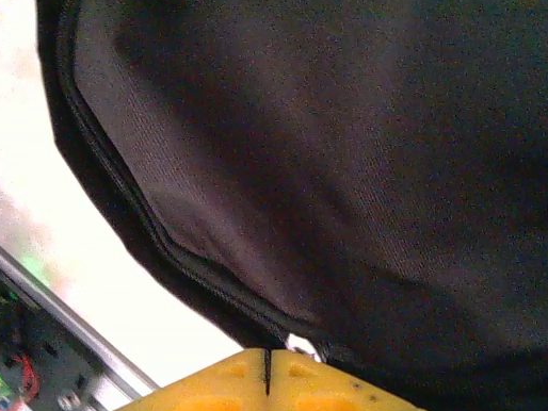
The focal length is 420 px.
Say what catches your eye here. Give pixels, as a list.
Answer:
- zip (192, 273)

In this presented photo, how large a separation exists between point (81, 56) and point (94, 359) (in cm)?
24.4

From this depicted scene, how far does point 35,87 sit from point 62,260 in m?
0.136

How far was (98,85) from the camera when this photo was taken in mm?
142

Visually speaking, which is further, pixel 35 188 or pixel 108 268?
pixel 35 188

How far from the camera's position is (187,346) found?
0.280m

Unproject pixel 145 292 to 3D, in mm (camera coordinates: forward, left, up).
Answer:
(291, 90, -61)

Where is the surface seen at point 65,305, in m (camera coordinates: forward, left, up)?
(0.317, 0.161, -0.077)

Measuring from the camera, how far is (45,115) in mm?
321

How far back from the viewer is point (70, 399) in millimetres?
307

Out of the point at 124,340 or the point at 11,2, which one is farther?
the point at 11,2

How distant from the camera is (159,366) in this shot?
0.946 feet

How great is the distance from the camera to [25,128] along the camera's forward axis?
1.078 feet

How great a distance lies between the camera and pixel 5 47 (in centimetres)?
33.4

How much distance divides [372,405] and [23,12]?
38.3 centimetres

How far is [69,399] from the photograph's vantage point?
0.308 meters

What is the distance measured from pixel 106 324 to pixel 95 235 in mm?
66

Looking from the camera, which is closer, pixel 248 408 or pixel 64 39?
pixel 248 408
